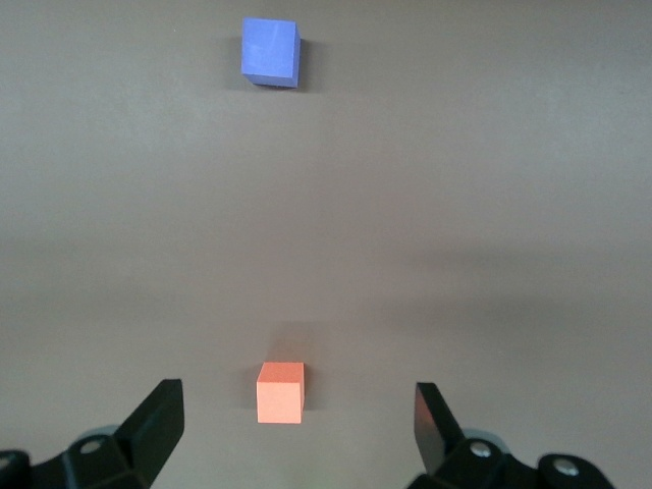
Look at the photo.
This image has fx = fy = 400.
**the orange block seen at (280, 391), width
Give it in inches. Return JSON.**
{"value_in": 2.5}

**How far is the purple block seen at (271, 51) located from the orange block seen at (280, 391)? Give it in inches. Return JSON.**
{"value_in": 17.0}

